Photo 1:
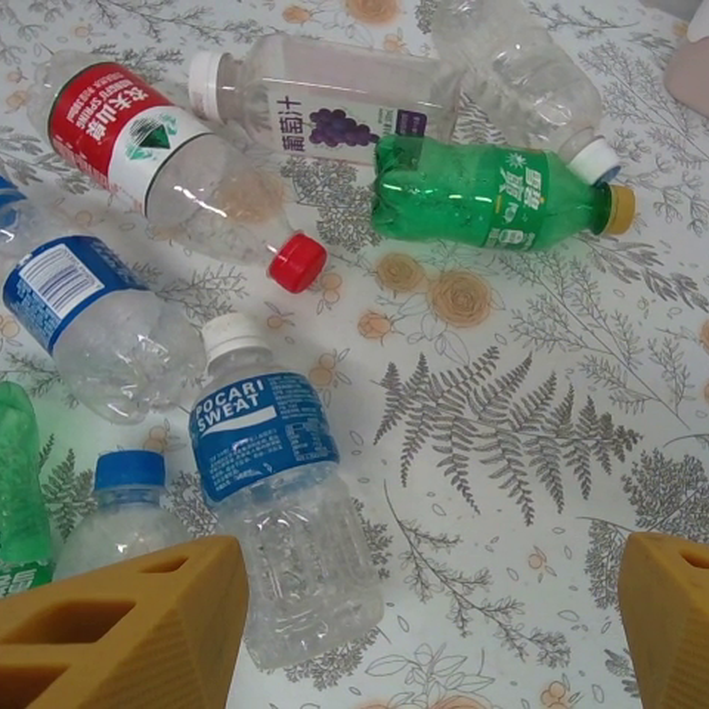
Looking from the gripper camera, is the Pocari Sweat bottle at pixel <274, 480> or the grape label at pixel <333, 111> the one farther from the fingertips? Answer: the grape label
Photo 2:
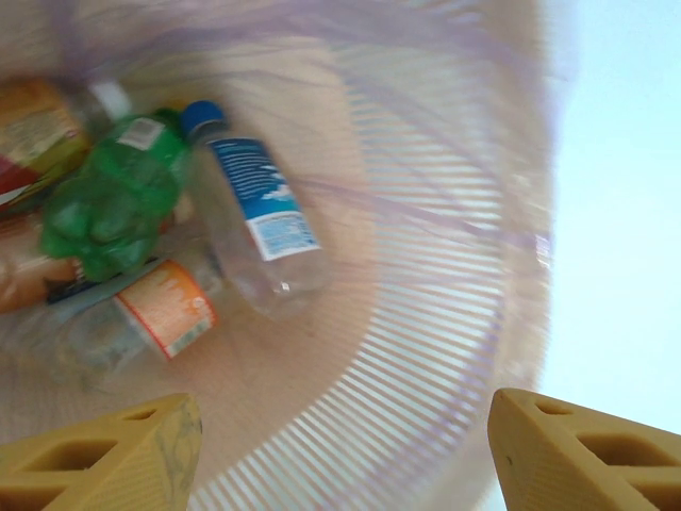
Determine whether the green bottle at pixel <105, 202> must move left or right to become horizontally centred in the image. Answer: right
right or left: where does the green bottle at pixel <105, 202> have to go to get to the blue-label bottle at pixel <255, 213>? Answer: right
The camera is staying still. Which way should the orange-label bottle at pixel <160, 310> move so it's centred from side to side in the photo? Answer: right
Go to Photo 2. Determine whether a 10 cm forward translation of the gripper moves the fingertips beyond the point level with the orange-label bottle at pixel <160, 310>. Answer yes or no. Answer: no
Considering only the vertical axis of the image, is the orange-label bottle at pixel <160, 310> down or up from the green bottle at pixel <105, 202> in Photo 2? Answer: down
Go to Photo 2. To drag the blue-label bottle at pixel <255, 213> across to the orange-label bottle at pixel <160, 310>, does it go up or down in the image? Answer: down
